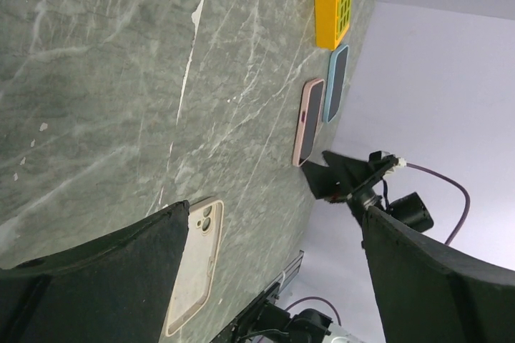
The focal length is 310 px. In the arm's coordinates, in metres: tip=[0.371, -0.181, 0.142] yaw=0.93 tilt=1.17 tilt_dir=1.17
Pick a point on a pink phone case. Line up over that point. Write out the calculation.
Pink phone case: at (316, 111)
Spot straight below the gripper: (89, 147)
Gap right in the picture ≈ 0.393 m
Gap up in the picture ≈ -0.152 m, after correcting for the viewing angle (in raw pixels, the point is above the landing spot)
Picture right, in the arm's axes = (cos(yaw), sin(yaw)) = (cos(0.93), sin(0.93)) = (0.598, 0.802)
Picture up, in the arm's axes = (-sin(yaw), cos(yaw)) = (-0.802, 0.598)
Move = gap right × picture right + gap up × picture up = 0.393 × (0.598, 0.802) + (-0.152) × (-0.802, 0.598) = (0.357, 0.224) m
Goal = tip + move = (0.371, -0.181) + (0.357, 0.224) = (0.728, 0.043) m
Length of the move = √(0.357² + 0.224²) = 0.421 m
Lined up before moving (within 0.02 m)? 0.421 ≥ 0.02, so no
